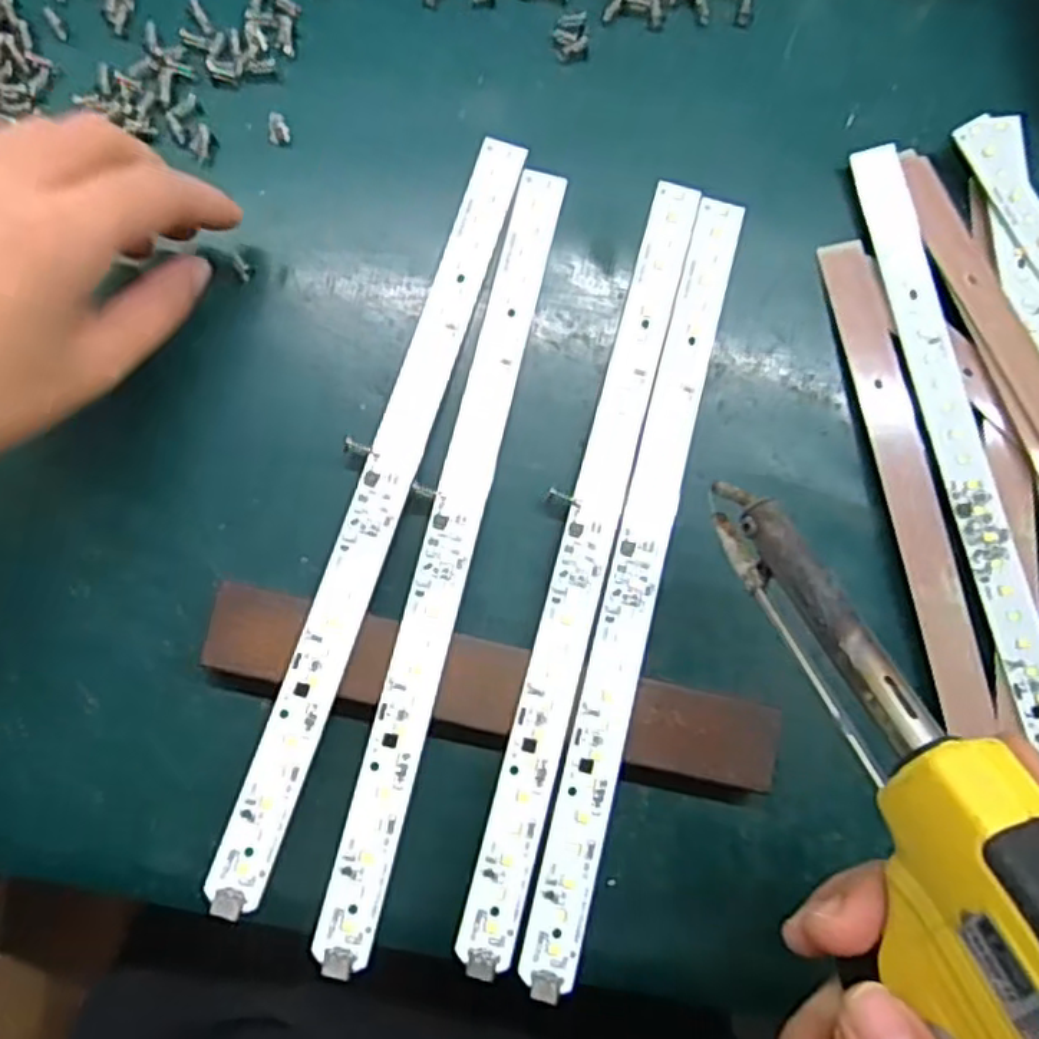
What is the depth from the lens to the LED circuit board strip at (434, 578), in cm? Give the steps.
Edges: (553, 176), (331, 979)
Physical span across the view ≈ 29.1 cm
Span in the image = √((553 - 331)² + (979 - 176)²) = 833 px
Focal length ≈ 860 px
Distance from the camera = focal length × physical span / span in the image = 860 × 29.1 / 833 = 30.0 cm
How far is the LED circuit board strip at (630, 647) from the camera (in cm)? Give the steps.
Edges: (715, 197), (539, 1001)
Physical span across the view ≈ 28.8 cm
Span in the image = √((715 - 539)² + (1001 - 197)²) = 823 px
Distance from the camera = focal length × physical span / span in the image = 860 × 28.8 / 823 = 30.1 cm
